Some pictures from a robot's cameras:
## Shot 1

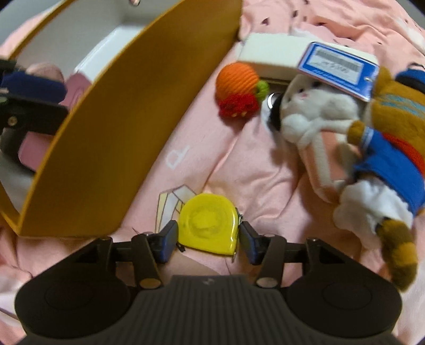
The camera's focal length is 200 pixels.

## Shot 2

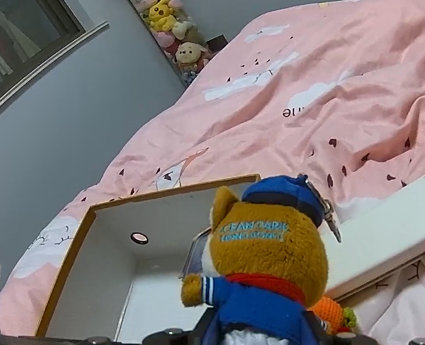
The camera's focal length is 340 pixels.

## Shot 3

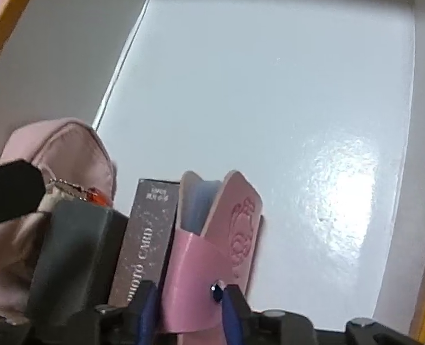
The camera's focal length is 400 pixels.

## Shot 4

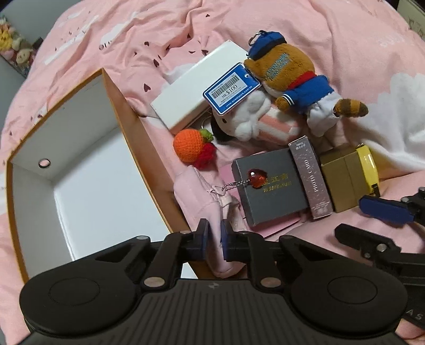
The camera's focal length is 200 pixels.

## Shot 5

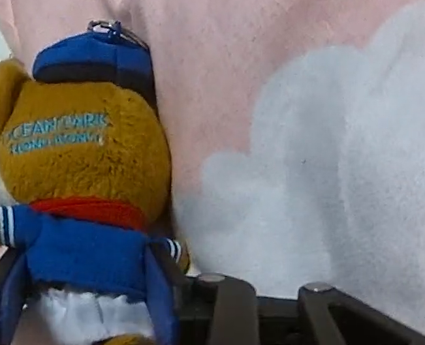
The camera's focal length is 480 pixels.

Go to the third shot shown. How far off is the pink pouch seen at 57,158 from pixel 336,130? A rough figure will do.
about 6 in
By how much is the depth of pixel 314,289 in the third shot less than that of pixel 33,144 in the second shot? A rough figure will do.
49 in
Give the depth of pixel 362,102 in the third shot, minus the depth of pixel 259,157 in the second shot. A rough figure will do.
-11 in
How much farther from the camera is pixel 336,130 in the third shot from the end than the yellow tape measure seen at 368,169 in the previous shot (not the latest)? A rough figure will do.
3 in
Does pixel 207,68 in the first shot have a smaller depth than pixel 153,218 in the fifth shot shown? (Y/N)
N
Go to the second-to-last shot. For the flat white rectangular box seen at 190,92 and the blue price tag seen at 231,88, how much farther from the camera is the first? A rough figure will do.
about 2 in
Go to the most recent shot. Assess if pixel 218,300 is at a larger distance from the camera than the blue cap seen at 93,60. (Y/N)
N
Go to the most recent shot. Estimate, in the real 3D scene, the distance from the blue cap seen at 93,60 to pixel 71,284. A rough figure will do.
about 3 in
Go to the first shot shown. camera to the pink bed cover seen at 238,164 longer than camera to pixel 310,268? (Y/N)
Y
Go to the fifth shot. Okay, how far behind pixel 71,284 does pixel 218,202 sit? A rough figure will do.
about 1 in
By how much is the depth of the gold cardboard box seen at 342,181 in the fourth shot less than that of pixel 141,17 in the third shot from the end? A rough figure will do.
6 in
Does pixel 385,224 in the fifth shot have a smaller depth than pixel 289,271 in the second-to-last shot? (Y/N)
N
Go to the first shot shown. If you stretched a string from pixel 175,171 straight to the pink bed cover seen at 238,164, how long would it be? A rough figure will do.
about 2 in
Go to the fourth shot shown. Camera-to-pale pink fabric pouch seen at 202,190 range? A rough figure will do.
about 7 in
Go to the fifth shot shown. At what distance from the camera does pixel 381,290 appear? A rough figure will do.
about 4 in
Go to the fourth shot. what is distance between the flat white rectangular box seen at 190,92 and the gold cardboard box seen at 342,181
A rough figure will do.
about 8 in
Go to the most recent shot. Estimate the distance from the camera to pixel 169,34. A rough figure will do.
about 6 in
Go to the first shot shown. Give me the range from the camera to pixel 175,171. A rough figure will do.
about 7 in
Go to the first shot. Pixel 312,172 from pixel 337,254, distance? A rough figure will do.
about 3 in
